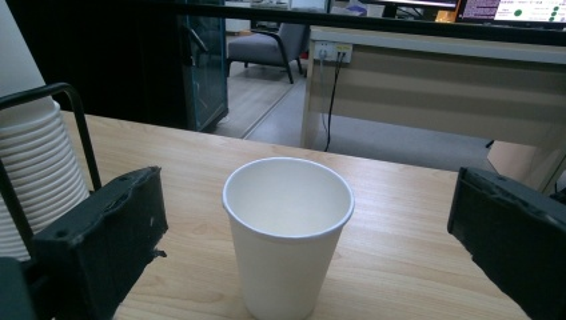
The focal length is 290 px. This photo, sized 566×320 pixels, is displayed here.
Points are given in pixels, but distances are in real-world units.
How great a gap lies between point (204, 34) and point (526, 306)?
70.30 inches

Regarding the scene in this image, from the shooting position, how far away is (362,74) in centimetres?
136.3

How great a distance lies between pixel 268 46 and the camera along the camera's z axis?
10.260 ft

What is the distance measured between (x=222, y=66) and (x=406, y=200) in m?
1.867

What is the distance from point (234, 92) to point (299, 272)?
2856 mm

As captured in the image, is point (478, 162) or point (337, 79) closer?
point (337, 79)

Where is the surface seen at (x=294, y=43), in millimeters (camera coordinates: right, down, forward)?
(142, -1349, 3353)

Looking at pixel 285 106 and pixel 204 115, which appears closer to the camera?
pixel 204 115

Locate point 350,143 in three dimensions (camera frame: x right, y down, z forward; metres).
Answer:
(0.478, -0.115, 2.034)

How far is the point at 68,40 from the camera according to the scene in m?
1.180

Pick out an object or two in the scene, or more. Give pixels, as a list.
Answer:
- cup [287,231]

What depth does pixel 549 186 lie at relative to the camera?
1369 mm

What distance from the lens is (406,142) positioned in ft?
6.909

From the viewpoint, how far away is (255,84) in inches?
123.84

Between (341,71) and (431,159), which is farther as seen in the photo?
(431,159)

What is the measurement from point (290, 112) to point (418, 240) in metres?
2.254

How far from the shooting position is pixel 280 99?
2764 millimetres

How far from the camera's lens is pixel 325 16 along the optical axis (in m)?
0.930
